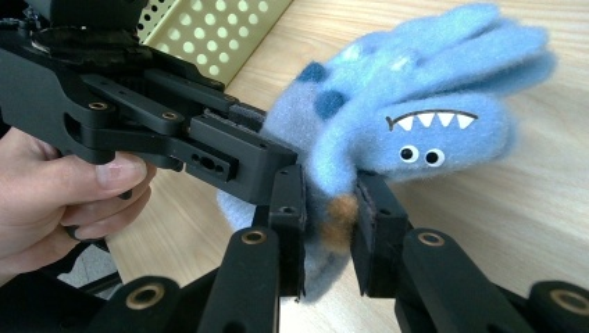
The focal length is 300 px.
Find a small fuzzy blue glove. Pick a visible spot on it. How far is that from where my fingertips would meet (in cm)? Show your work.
Where the fingertips would meet: at (317, 184), depth ≈ 11.2 cm
Small fuzzy blue glove: at (391, 111), depth ≈ 8.4 cm
Forward = object depth − fingertip depth = 8.4 − 11.2 = -2.8 cm
Right of the fingertips ≈ 1.8 cm
Down from the fingertips ≈ -2.2 cm
Distance = √(forward² + right² + down²) = √((-2.8)² + 1.8² + (-2.2)²) = 4.0 cm
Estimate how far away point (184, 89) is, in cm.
15.0
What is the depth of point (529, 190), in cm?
13.4
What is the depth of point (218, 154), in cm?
8.9
